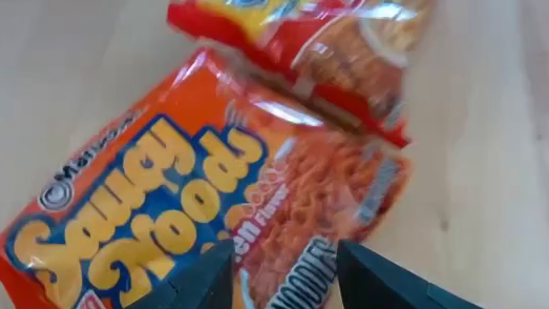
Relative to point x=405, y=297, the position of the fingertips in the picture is higher.
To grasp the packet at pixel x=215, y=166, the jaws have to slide left.
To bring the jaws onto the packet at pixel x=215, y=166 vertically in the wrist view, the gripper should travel 2 cm up.
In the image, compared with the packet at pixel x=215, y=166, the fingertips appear lower.
